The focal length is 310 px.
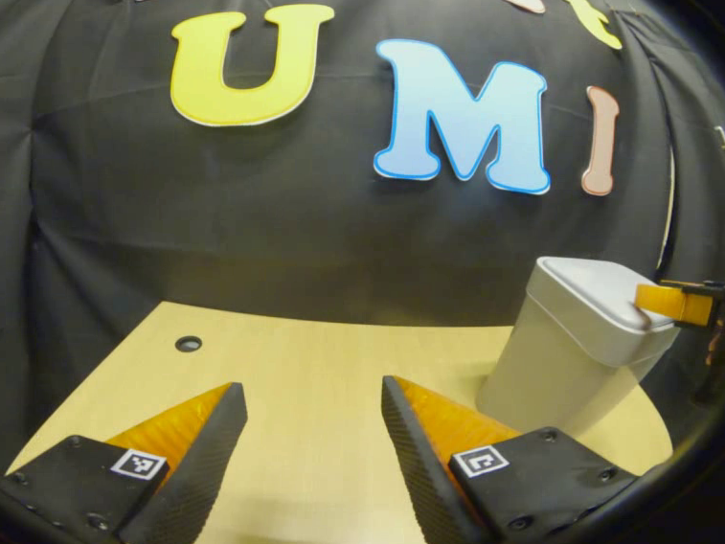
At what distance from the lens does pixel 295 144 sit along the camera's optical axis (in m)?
0.50

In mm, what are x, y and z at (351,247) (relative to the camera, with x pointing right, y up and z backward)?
(-19, 52, -577)

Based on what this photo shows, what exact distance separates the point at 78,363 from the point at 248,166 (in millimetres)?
972

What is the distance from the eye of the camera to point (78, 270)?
574 millimetres

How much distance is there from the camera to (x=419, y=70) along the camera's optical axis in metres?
0.44

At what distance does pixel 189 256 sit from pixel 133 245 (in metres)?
0.16

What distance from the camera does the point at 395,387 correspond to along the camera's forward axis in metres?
0.14

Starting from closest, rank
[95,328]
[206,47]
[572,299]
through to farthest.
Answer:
[572,299] < [206,47] < [95,328]

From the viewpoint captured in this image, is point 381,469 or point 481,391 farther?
point 481,391

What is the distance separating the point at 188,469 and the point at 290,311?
597mm

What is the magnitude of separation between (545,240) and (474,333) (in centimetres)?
30.0

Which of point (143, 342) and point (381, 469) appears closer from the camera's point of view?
point (381, 469)

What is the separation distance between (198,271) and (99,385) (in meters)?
0.36

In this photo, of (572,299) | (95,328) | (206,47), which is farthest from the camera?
(95,328)

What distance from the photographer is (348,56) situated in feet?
1.41

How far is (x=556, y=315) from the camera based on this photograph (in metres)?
0.33

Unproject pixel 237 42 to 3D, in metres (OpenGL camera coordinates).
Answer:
(-0.225, 0.517, -0.403)

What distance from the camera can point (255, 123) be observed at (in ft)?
1.56

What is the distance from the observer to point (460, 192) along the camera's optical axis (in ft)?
1.77

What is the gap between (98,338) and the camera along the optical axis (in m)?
0.67

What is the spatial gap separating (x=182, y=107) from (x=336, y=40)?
13.40 inches

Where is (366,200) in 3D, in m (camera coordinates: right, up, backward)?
(0.009, 0.145, -0.538)
